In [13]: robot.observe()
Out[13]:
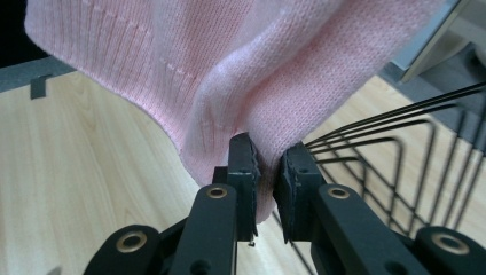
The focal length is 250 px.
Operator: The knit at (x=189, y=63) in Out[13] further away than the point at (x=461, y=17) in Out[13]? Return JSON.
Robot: {"answer": false}
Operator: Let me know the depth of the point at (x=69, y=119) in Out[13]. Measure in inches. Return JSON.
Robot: {"answer_in": 14.2}
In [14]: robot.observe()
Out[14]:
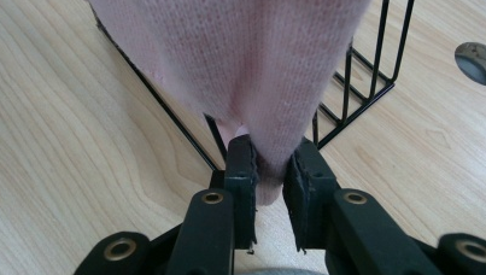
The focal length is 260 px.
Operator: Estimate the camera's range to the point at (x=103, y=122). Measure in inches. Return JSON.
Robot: {"answer_in": 7.3}
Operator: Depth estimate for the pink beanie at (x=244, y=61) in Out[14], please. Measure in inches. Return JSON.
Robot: {"answer_in": 3.2}
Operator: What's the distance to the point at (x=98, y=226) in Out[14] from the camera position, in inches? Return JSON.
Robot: {"answer_in": 6.2}
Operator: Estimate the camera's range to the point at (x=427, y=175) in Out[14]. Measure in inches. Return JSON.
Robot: {"answer_in": 7.3}
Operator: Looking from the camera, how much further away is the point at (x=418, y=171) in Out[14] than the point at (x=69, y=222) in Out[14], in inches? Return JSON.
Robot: {"answer_in": 1.1}
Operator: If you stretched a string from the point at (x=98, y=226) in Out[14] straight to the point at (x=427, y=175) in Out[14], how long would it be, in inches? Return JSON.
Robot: {"answer_in": 8.8}
